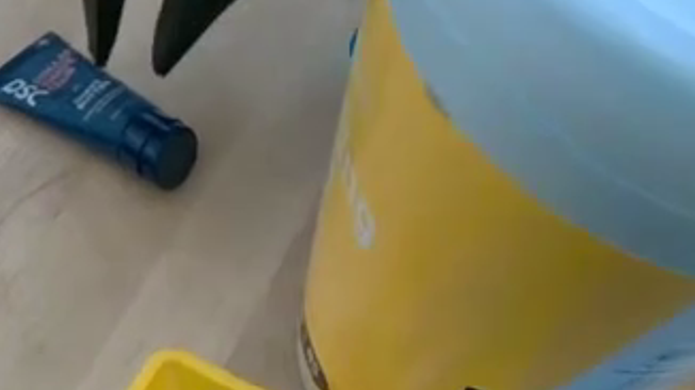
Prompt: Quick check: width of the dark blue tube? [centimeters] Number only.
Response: 3.1

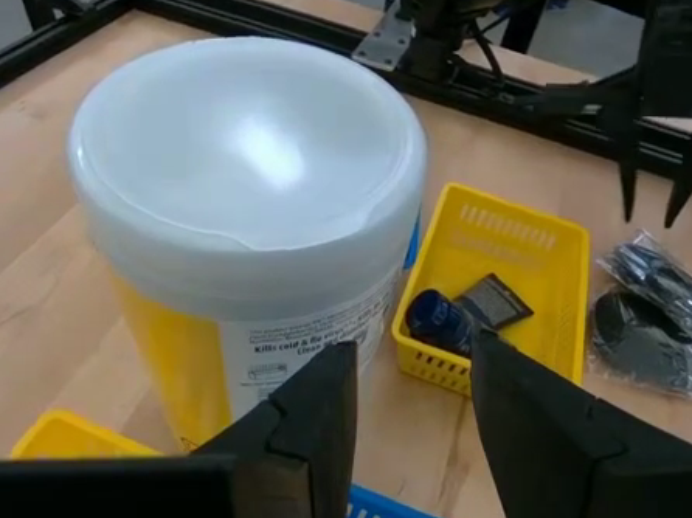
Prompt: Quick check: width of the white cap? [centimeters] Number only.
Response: 9.3

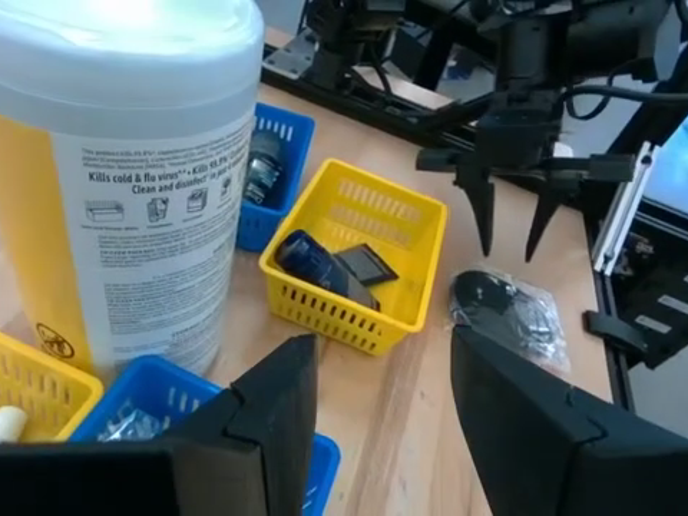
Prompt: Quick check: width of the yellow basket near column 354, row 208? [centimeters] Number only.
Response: 11.4

